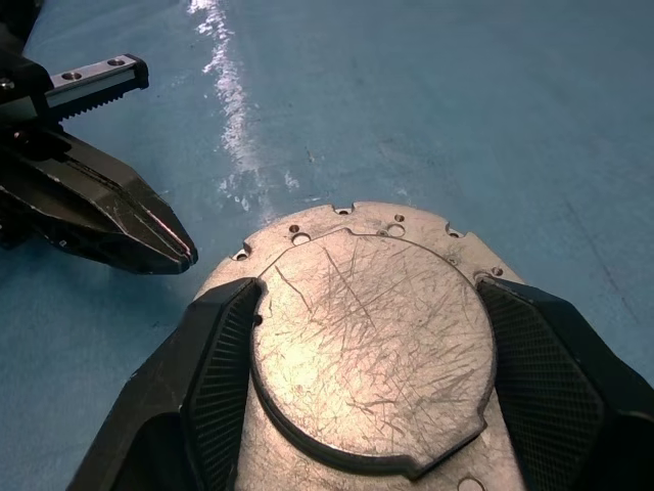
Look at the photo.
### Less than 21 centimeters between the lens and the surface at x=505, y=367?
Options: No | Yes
Yes

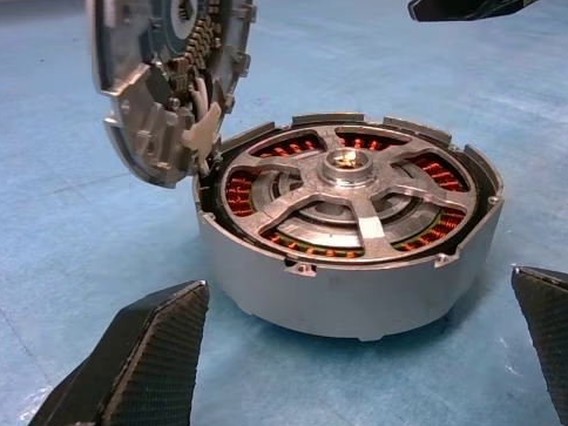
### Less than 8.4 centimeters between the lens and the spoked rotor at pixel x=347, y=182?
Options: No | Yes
No

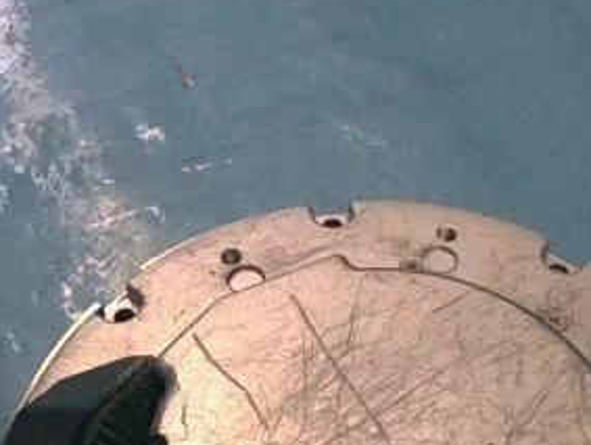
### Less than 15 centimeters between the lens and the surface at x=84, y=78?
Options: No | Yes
No

